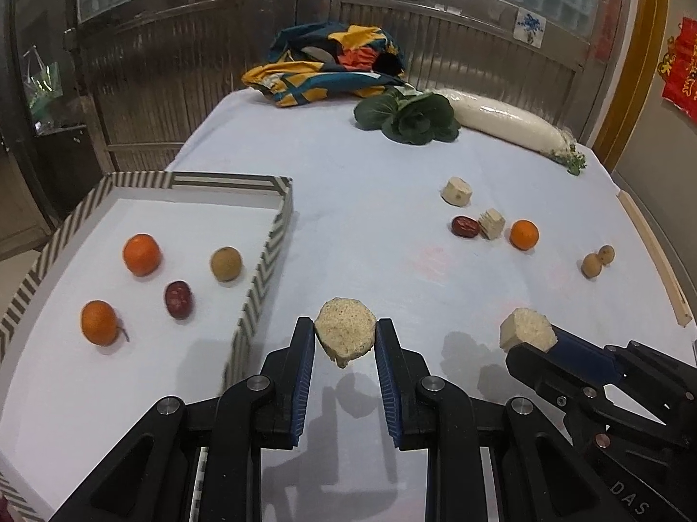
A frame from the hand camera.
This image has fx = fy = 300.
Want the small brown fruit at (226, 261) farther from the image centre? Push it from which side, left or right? Right
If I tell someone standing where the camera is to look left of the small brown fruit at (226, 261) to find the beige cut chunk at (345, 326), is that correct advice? No
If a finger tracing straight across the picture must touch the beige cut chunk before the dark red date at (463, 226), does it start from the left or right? Left
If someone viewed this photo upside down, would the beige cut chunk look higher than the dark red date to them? Yes
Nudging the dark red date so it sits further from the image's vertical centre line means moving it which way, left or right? Right
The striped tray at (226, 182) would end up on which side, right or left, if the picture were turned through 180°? Right
